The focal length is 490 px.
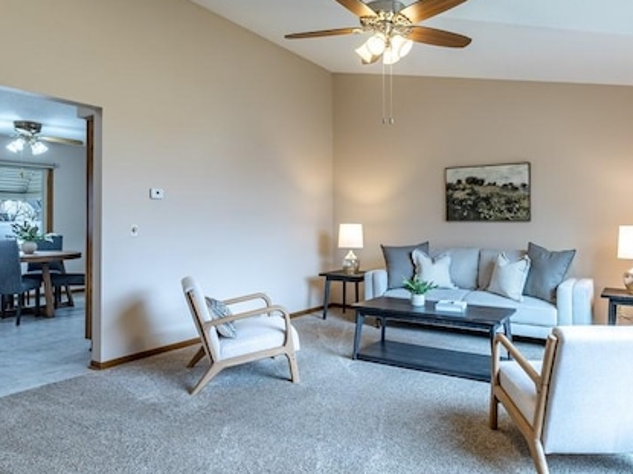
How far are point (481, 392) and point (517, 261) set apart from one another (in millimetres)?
2087

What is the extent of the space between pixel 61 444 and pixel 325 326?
11.3 feet

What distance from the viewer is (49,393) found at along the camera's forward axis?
3.52m

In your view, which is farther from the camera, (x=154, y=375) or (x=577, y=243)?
(x=577, y=243)

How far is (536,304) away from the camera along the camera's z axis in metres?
4.82

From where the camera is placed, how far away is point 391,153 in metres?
6.60

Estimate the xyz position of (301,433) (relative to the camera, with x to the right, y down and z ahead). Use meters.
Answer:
(-0.09, 1.16, 2.82)

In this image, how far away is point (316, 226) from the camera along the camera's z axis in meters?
6.80

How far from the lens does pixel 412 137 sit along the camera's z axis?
6437mm

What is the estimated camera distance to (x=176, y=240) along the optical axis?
4.81 m

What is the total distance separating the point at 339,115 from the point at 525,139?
2.57 meters

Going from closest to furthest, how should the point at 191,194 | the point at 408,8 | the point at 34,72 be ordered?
the point at 408,8 → the point at 34,72 → the point at 191,194

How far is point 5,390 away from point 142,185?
77.1 inches

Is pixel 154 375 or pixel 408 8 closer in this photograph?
pixel 408 8

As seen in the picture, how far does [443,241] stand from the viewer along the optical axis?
618 centimetres

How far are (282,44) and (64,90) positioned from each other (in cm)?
291

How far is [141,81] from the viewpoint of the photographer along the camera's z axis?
4465mm

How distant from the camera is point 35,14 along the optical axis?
3773 millimetres

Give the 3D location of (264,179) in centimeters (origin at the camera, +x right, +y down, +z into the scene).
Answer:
(-61, -67, 588)

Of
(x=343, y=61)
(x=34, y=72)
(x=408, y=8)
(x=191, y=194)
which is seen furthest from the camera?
(x=343, y=61)

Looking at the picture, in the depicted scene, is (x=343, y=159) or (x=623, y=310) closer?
(x=623, y=310)

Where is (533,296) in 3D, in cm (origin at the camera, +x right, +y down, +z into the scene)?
(226, 62, 505)

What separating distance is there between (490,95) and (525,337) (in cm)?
285
